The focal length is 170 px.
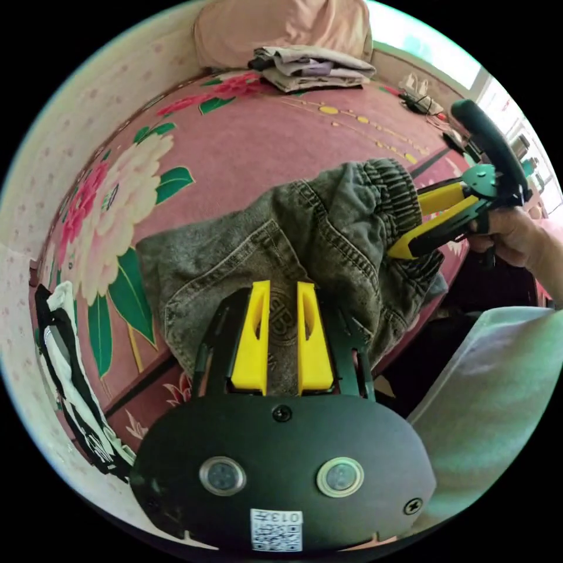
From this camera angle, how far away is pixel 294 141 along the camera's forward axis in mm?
259

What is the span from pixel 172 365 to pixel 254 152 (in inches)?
16.02

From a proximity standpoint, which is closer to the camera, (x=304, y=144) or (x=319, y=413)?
(x=319, y=413)

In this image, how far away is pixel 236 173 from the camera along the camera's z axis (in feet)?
0.818

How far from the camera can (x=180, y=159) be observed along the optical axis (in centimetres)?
27.0

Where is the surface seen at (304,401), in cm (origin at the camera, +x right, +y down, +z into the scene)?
(0.7, 4.1, 4.9)

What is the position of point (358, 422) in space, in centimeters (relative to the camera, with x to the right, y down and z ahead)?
(2.6, 4.7, 4.1)

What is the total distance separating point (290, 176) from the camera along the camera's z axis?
24.2 cm

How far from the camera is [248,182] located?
0.244 metres

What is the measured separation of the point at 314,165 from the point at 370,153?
142 mm

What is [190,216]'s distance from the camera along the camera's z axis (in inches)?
9.39

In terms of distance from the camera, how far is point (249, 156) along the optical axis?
0.256 meters

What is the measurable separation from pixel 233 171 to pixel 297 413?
0.339 metres

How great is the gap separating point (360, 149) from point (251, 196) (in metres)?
0.255

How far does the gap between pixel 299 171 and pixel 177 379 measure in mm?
397

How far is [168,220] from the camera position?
241 millimetres

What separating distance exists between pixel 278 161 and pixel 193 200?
168mm

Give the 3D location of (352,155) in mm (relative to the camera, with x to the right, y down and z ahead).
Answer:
(136, -256, 247)

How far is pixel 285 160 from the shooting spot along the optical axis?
249mm

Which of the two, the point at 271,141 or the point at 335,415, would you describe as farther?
the point at 271,141

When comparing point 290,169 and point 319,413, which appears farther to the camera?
point 290,169
